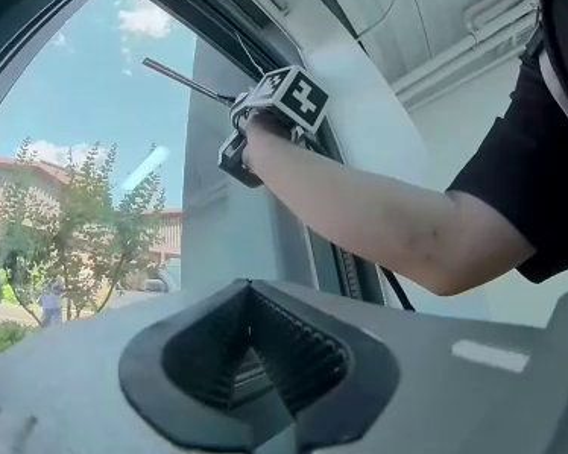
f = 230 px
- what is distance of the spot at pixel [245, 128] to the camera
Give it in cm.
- 29.7 cm
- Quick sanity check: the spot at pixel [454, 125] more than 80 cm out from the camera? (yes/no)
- yes
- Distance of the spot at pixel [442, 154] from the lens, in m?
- 1.838 m
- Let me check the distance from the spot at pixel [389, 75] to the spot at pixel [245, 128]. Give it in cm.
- 230.5 cm
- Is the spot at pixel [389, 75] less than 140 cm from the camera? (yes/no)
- no
